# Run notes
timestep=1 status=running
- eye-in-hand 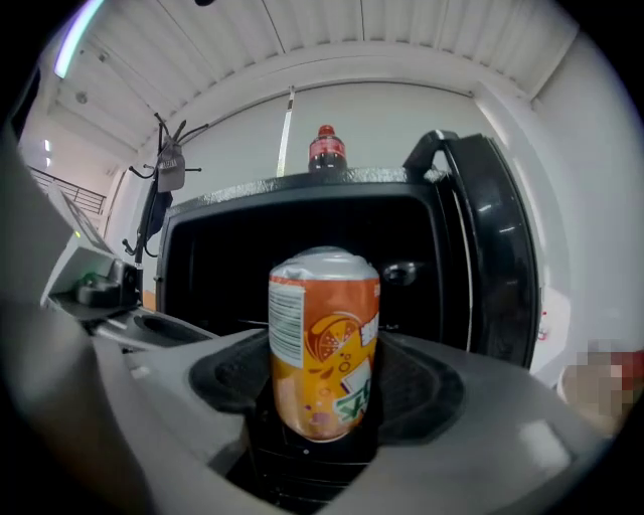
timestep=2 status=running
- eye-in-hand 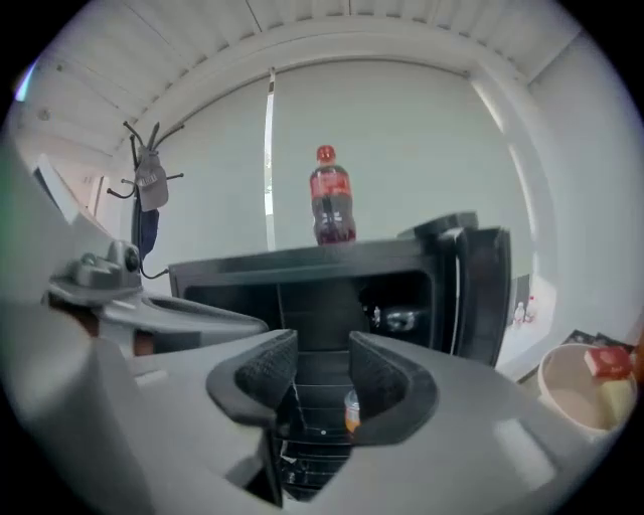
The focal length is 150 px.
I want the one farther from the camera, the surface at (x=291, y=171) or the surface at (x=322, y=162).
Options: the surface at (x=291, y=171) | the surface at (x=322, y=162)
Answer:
the surface at (x=291, y=171)
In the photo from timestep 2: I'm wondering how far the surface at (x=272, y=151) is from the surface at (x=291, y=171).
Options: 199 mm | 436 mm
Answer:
199 mm
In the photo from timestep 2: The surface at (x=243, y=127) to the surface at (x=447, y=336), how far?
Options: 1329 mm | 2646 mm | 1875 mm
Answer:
1329 mm
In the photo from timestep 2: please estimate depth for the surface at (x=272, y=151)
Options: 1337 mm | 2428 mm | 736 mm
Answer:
736 mm
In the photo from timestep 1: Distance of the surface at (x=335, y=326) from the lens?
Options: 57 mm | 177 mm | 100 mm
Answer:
57 mm
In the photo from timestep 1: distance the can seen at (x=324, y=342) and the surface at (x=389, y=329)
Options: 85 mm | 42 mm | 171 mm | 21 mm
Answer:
171 mm
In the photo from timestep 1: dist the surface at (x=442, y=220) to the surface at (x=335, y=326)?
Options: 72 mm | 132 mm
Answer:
132 mm
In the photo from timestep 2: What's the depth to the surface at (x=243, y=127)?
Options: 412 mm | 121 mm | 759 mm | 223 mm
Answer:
759 mm
